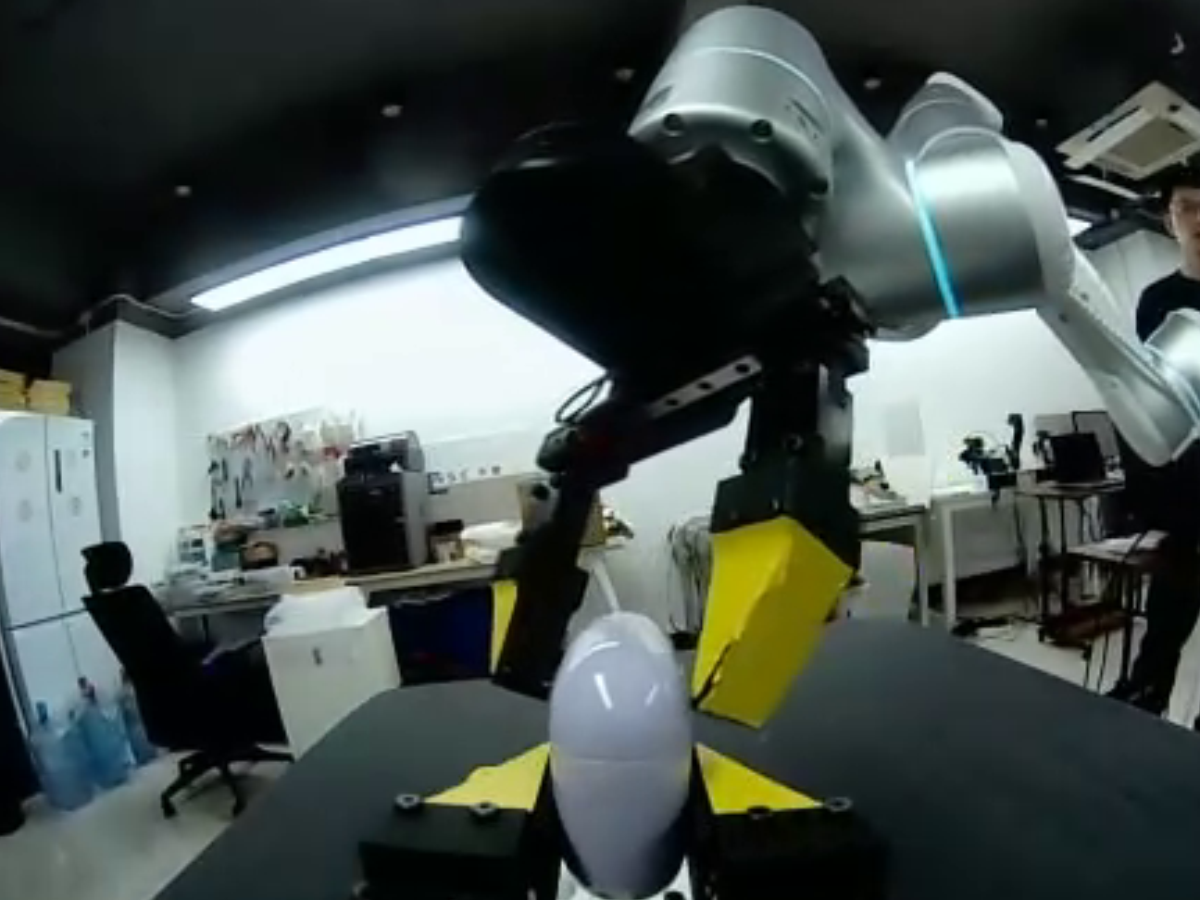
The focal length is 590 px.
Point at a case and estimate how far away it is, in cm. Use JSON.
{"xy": [620, 743], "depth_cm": 8.7}
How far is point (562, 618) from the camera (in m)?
0.197
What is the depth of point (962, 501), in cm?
258.0
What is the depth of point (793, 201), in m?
0.199
